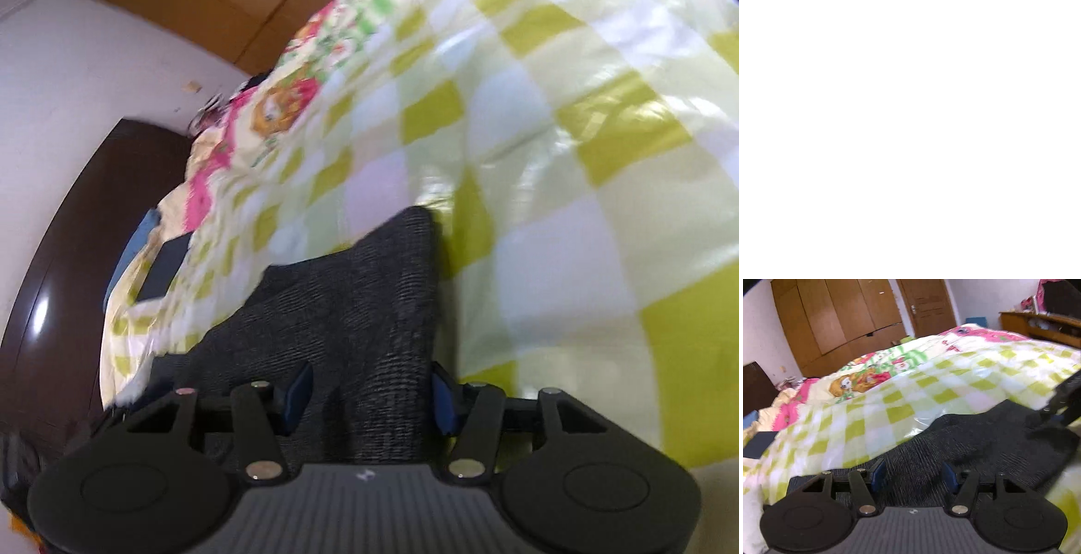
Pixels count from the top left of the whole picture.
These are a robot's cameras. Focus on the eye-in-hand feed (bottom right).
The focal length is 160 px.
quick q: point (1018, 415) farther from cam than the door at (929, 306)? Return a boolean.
false
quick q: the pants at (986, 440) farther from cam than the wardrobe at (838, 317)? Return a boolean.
false
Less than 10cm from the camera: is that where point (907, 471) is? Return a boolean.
false
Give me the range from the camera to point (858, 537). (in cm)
4.3cm
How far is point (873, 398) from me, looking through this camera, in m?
0.471m
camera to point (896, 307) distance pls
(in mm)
1708mm
